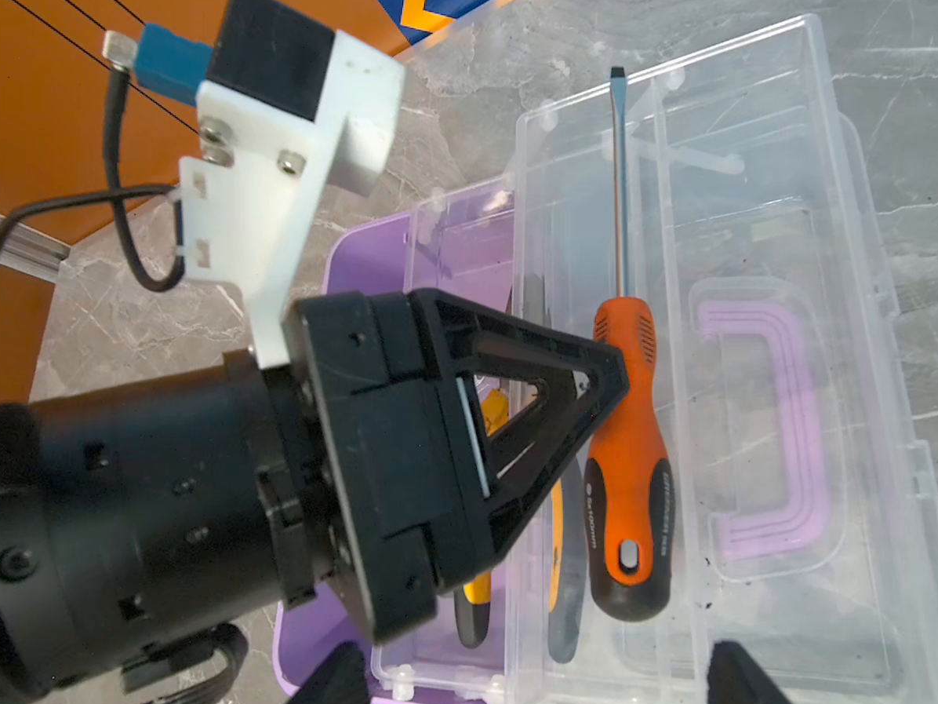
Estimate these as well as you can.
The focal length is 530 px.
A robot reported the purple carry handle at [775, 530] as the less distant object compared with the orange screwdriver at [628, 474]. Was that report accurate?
no
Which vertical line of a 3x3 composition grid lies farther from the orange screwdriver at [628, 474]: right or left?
left
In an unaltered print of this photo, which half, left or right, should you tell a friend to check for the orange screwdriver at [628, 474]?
right
